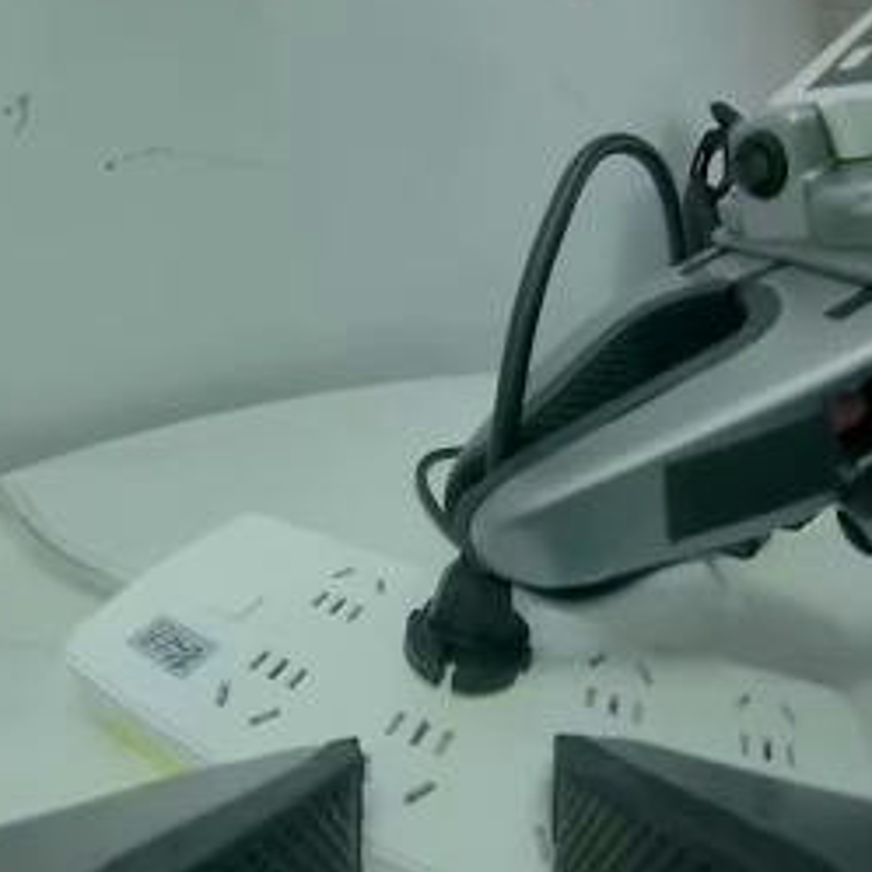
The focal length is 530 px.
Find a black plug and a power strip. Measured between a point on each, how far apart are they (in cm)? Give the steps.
Black plug: pixel (471, 628), depth ≈ 12.3 cm
Power strip: pixel (260, 642), depth ≈ 12.6 cm
Offset in the image plane ≈ 5.4 cm
Depth offset = 12.6 − 12.3 = 0.3 cm
Straight-line distance = √(offset in the image plane² + depth offset²) = √(5.4² + 0.3²) = 5.4 cm
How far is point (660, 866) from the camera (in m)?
0.069
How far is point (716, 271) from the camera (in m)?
0.133
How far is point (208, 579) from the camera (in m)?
0.138
